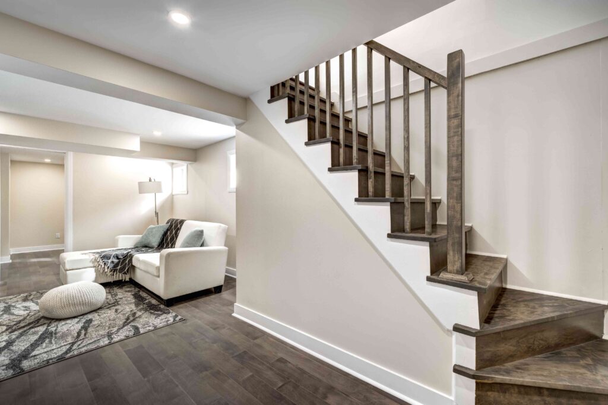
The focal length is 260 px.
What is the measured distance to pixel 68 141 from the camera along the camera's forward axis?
3727 millimetres

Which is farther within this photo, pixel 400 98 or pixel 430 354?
pixel 400 98

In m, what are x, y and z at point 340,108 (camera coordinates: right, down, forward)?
(0.26, -0.67, 1.88)

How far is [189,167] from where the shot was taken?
19.1ft

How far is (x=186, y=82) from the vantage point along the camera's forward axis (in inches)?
86.9

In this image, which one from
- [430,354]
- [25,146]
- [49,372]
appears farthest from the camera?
[25,146]

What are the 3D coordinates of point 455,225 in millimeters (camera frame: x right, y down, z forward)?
(762, 118, 1331)

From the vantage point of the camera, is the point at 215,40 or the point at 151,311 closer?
the point at 215,40

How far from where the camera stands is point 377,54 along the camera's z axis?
2588 millimetres

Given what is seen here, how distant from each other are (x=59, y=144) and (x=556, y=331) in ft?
18.4

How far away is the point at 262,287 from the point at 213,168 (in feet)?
10.8

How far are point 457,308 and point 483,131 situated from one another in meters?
1.31

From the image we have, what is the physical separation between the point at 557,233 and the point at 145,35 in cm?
287

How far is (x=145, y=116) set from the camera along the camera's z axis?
11.6 ft

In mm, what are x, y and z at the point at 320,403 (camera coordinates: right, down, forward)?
(100, 1193, 1567)

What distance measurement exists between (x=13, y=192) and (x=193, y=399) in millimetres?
8140

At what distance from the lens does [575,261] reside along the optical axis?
1.62m

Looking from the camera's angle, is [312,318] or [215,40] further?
[312,318]

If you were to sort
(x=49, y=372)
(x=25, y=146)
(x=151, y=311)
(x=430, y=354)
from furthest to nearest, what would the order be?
(x=25, y=146) > (x=151, y=311) > (x=49, y=372) > (x=430, y=354)

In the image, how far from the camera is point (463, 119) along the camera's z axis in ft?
4.36

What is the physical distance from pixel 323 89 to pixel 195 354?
9.22 ft

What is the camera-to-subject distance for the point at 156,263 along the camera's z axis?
3.37m

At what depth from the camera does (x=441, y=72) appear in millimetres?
2158
